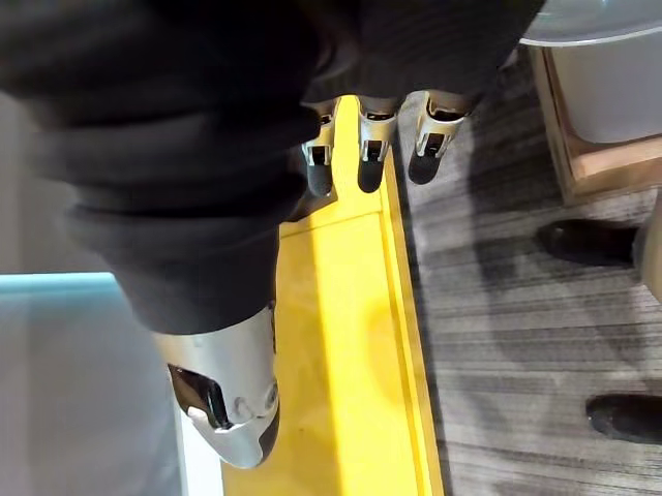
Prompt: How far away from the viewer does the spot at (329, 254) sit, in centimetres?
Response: 50.4 cm from the camera.

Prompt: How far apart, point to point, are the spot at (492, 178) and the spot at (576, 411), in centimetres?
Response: I get 41.0 cm.

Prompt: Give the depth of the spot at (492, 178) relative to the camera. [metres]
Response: Roughly 0.570 m.

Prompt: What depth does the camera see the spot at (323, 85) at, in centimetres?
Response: Its depth is about 6.4 cm.

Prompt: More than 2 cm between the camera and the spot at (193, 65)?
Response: Yes.

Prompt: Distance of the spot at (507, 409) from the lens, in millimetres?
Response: Looks like 552 mm.

